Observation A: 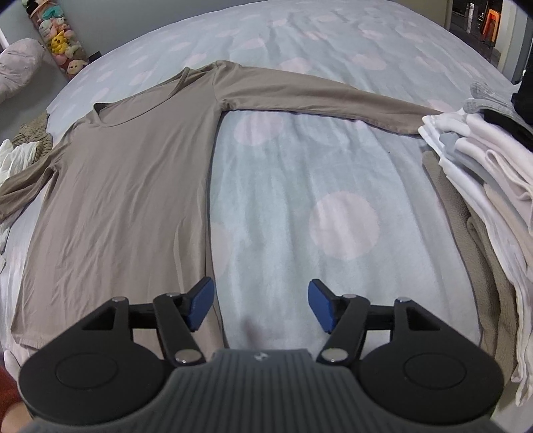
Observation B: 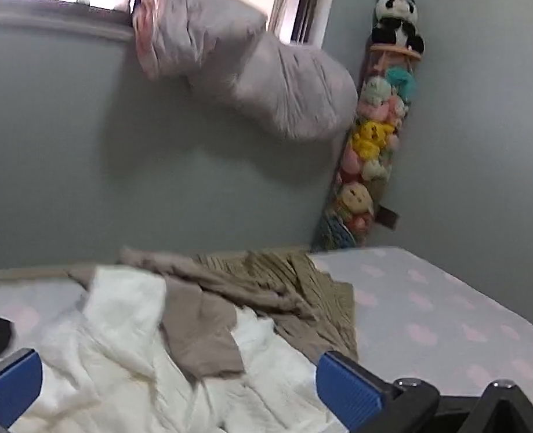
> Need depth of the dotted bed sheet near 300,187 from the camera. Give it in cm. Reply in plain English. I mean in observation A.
The dotted bed sheet near 300,187 sits about 26.7 cm away.
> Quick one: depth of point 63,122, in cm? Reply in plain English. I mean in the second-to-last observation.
I'd estimate 53.0 cm.
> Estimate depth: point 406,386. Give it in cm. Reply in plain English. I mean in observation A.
Looks like 4.2 cm.
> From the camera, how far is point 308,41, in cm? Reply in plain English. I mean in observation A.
Somewhere near 45.1 cm.
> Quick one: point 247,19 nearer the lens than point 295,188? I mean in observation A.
no
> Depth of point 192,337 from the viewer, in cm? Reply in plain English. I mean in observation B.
Looks like 42.6 cm.
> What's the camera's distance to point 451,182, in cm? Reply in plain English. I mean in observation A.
I'd estimate 20.4 cm.
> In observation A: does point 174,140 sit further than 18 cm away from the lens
yes
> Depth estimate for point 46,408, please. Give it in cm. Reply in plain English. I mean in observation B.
Estimated at 30.3 cm.
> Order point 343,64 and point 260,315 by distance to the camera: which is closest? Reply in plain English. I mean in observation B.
It's point 260,315.
